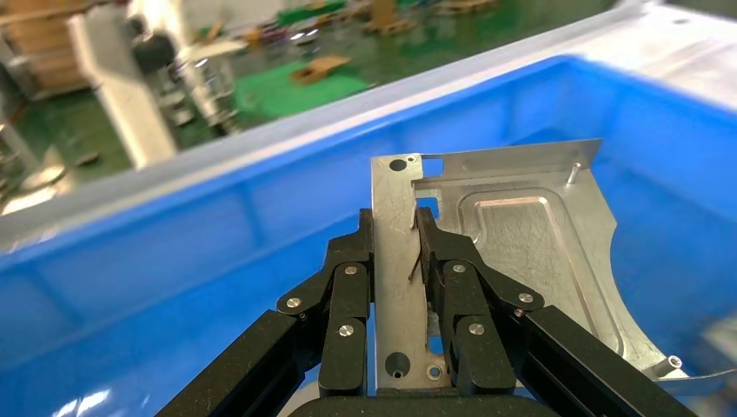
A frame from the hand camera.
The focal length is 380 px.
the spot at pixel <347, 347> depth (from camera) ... 91 mm
